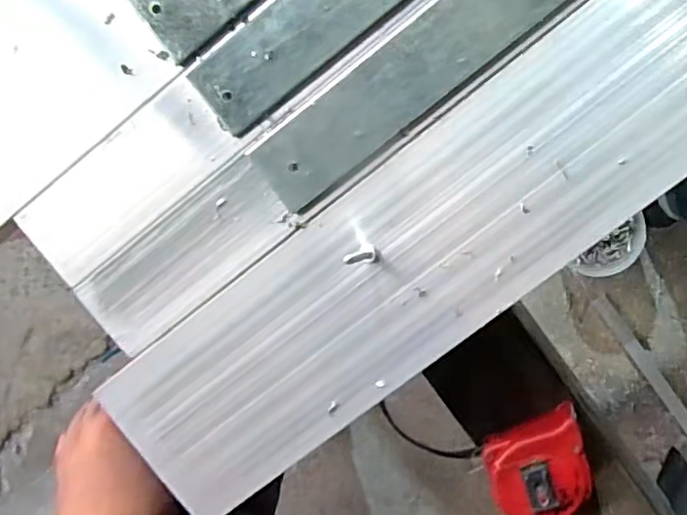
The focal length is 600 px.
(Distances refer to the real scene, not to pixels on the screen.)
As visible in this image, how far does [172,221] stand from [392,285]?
0.124 meters

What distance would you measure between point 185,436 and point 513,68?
27.0 cm

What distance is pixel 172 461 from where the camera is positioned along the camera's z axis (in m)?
0.373

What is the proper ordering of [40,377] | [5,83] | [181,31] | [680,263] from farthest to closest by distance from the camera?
[40,377], [680,263], [5,83], [181,31]

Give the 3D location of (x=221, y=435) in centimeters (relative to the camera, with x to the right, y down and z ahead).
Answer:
(-6.4, 9.6, 36.5)

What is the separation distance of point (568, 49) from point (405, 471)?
79.9 cm

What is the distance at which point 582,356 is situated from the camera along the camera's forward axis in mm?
850

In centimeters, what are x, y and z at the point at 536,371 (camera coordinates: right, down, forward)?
(13.9, 8.1, 42.4)

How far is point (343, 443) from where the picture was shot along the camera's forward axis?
99.9 centimetres

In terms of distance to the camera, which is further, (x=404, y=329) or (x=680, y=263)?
(x=680, y=263)

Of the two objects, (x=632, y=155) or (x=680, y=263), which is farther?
(x=680, y=263)

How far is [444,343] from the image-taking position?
32.2 centimetres

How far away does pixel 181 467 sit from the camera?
1.223ft

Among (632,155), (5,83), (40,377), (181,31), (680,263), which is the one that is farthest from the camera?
(40,377)

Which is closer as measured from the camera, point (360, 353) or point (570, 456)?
point (360, 353)

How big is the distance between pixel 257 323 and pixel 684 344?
715 mm

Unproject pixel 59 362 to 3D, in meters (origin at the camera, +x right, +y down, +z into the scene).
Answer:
(-0.437, 0.156, 1.068)

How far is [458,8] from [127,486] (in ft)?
1.236

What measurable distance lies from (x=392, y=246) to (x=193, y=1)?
163 millimetres

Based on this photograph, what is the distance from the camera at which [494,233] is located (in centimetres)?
30.3

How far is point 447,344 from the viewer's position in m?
0.322

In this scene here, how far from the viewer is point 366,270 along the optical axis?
0.325 m

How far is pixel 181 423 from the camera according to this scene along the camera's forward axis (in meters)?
0.367
